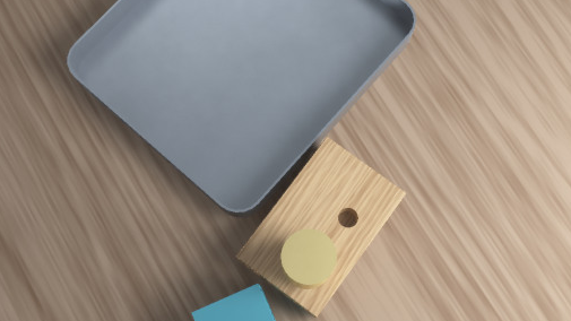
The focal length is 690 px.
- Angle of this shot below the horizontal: 76°
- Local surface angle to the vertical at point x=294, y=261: 90°
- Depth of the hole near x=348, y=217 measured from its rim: 1.7 cm
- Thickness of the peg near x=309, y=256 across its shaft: 3.8 cm
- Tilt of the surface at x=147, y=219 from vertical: 90°
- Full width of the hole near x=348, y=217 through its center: 1.5 cm
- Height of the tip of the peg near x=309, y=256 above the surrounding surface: 5.4 cm
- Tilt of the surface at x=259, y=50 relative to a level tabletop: 0°
